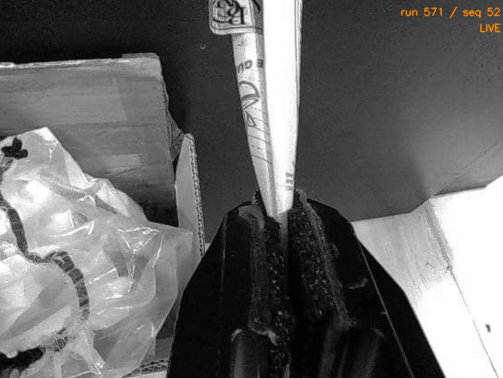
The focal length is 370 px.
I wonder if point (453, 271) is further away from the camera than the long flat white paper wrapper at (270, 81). Yep.
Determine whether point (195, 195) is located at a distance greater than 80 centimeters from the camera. Nope.
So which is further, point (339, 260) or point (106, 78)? Point (106, 78).
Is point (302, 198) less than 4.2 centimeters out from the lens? Nope.
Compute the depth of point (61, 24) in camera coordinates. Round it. About 22 centimeters.
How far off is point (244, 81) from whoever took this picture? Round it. About 8 centimeters.
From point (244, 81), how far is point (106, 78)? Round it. About 20 centimeters.
